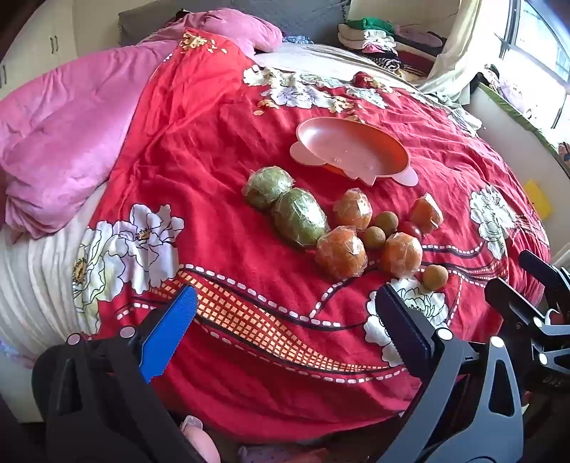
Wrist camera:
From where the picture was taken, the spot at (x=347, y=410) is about 121 mm away.
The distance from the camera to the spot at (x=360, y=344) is 147 mm.
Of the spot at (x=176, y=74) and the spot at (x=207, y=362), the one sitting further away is the spot at (x=176, y=74).
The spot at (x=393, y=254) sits 173 mm from the camera.
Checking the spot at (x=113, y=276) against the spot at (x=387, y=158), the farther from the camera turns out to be the spot at (x=387, y=158).
